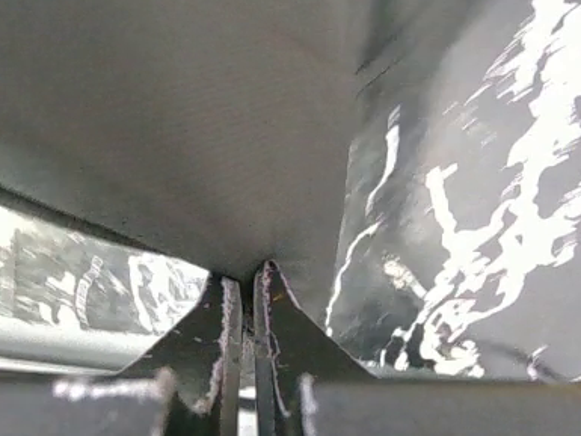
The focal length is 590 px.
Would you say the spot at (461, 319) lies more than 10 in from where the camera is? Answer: Yes
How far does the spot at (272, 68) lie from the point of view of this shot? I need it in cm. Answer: 25.3 cm
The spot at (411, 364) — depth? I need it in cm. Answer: 35.1 cm
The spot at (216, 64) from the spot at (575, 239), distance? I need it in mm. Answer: 215 mm
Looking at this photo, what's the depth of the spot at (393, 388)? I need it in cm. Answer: 3.5 cm
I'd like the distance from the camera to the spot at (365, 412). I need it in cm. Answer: 3.4 cm
